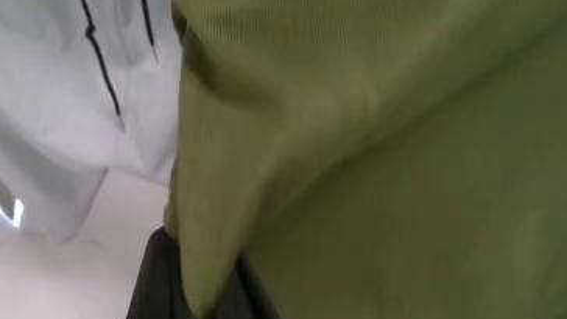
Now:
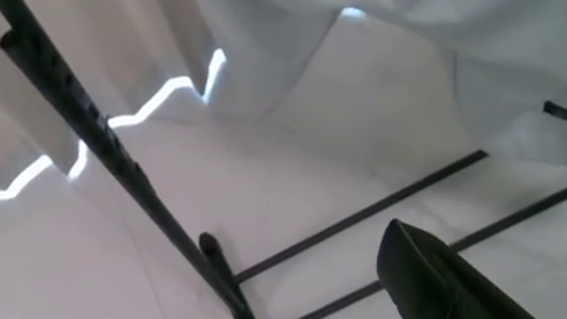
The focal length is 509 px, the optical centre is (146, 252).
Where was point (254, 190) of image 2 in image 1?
[69, 306]
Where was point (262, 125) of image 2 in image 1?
[70, 242]
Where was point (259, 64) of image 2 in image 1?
[51, 202]
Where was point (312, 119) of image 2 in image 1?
[114, 233]
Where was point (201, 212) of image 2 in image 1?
out of view
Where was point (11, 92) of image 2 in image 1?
out of view
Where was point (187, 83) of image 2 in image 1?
out of view
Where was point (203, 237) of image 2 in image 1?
out of view
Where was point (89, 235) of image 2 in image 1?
out of view
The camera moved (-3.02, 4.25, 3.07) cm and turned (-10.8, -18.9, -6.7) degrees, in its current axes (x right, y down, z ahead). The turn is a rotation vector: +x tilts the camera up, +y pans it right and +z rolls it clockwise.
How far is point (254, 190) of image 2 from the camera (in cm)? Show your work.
Same point in image 1: (69, 306)
Lens distortion: small
Without the rotation = (69, 306) rotated by (10.8, 18.9, 6.7) degrees = (238, 210)
Parallax in y = 210 - 190 = 20 px
Pixels from centre = 210 - 252 = -42 px
Depth = (focal length × move down - pixels from centre × move ahead) / parallax = (509 × 4.25 - (-42) × 3.07) / 20 = (2163.25 - (-128.94)) / 20 = 2292.19 / 20 = 114.6 cm
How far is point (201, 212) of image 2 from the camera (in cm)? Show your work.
Same point in image 1: out of view, so can't triangulate
Depth ≈ 116.8 cm
